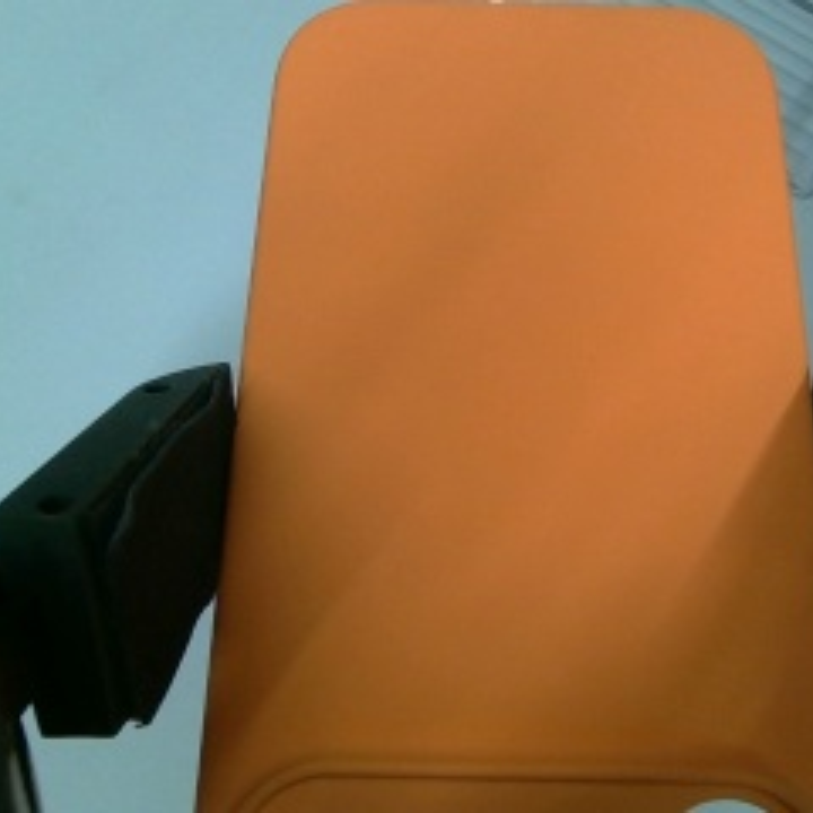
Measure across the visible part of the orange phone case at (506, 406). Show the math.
Real size ≈ 6.8 cm
Opposite edges: (242, 406), (811, 406)
Apparent size = 811 - 242 = 569 px
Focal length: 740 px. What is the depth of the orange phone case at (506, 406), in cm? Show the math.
Depth = focal length × real size / apparent size = 740 × 6.8 / 569 = 8.8 cm
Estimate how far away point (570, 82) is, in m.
0.100
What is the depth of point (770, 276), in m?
0.092
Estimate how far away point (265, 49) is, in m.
0.293
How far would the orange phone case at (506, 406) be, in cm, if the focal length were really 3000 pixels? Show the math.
Depth = focal length × real size / apparent size = 3000 × 6.8 / 569 = 35.9 cm
